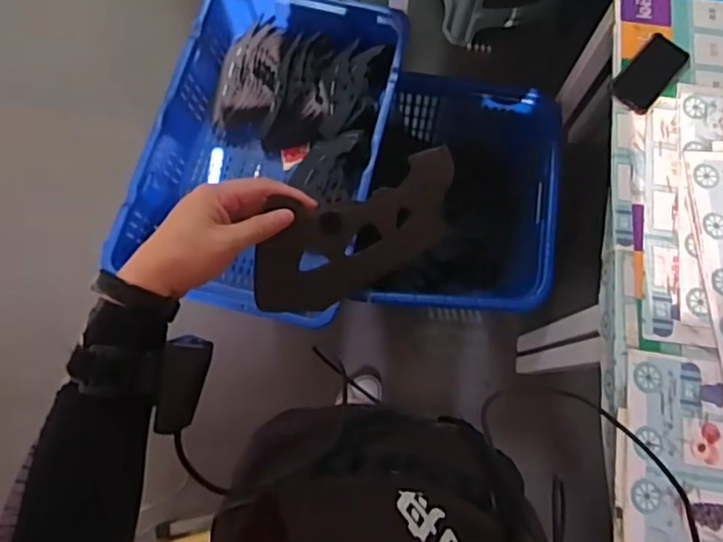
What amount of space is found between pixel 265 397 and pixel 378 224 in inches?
51.27

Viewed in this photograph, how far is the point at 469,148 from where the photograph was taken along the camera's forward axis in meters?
1.531

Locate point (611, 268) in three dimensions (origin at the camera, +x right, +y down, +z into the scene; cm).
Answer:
(38.2, -0.7, 91.8)

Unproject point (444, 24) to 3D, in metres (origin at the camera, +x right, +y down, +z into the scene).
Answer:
(0.263, -0.774, 1.809)

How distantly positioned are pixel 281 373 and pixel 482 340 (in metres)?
0.550

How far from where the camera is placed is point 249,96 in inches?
49.21

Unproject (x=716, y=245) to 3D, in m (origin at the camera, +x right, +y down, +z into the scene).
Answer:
(0.535, -0.040, 0.895)

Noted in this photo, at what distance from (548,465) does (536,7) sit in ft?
4.213

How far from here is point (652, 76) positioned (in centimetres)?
94.2

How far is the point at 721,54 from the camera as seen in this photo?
0.965 meters

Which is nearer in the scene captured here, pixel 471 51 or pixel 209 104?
pixel 209 104

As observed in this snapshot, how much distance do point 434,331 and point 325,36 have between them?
822 millimetres

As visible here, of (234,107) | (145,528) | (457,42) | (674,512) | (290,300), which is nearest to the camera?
(290,300)

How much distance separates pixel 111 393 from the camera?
0.463m

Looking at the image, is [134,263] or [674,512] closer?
[134,263]

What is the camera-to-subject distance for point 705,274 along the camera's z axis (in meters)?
0.887

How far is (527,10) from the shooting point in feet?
5.736

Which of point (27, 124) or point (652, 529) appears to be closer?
point (652, 529)

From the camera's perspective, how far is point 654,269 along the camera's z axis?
89.5cm

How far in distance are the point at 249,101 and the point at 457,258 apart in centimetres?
72.5

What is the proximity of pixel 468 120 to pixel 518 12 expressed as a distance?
53.6 centimetres

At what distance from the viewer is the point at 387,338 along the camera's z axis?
66.00 inches

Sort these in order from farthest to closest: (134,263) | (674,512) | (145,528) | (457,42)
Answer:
(457,42)
(145,528)
(674,512)
(134,263)
